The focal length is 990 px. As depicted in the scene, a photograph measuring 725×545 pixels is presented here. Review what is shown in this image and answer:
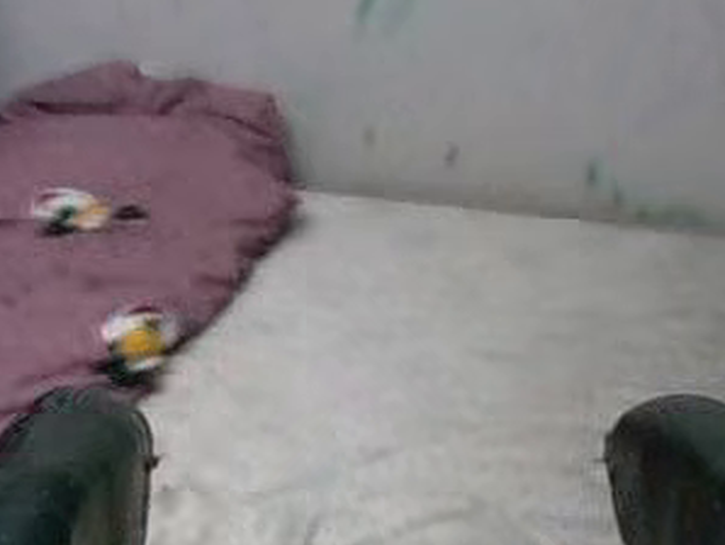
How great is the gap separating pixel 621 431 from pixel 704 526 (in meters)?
0.023

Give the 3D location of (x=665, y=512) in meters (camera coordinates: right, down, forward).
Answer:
(0.028, 0.022, 0.092)

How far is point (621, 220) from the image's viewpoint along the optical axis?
1.312m

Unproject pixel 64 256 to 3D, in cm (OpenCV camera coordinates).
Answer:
(-32.2, -1.6, 106.3)

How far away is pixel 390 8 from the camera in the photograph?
1.286 metres

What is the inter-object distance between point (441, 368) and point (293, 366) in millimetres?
139

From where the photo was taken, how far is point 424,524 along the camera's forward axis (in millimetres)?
724

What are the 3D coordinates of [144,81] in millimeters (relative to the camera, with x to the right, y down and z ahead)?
(-293, -254, 1349)

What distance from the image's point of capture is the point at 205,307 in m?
1.005

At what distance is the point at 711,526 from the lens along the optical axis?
81 millimetres

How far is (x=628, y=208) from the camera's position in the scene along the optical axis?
1.306 meters

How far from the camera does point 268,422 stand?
0.844 m

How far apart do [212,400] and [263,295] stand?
21.2 cm

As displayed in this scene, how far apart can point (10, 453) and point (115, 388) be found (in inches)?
31.95

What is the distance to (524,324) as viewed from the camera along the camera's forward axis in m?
1.015

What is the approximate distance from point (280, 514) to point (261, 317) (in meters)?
0.320

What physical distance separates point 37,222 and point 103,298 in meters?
0.220

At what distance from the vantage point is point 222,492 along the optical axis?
2.472 feet
